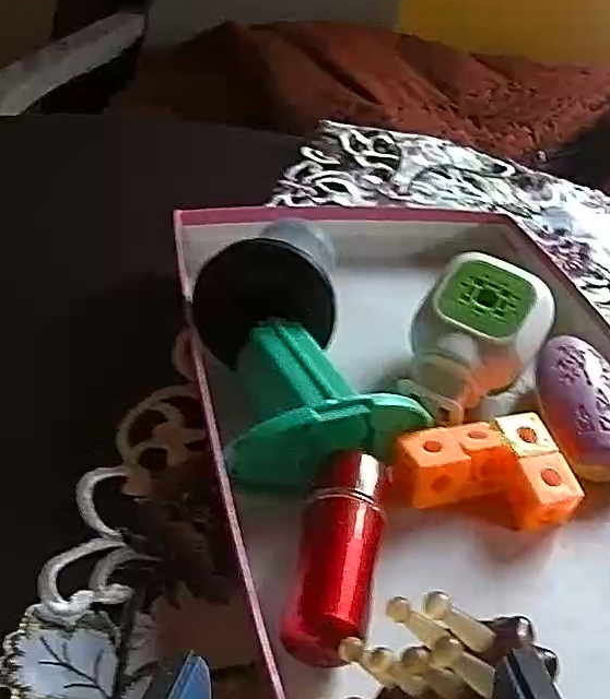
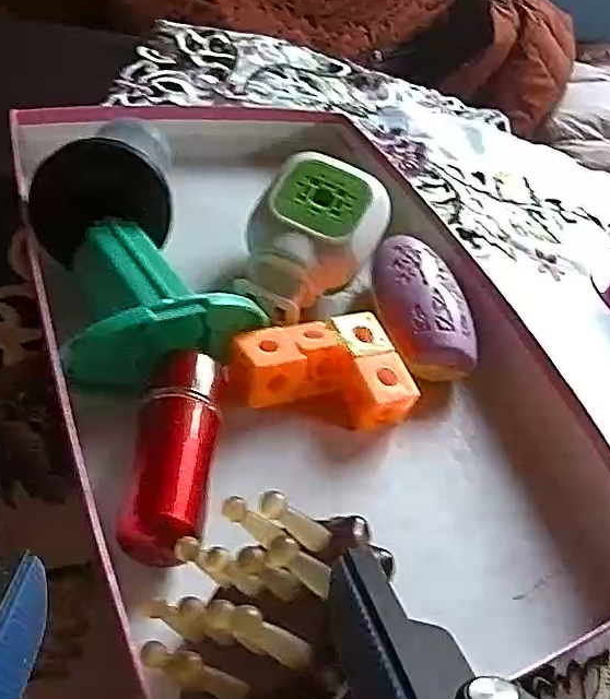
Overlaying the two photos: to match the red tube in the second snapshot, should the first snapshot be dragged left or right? left
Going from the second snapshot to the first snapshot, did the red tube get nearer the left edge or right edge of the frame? right edge
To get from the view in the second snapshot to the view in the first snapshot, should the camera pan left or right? left
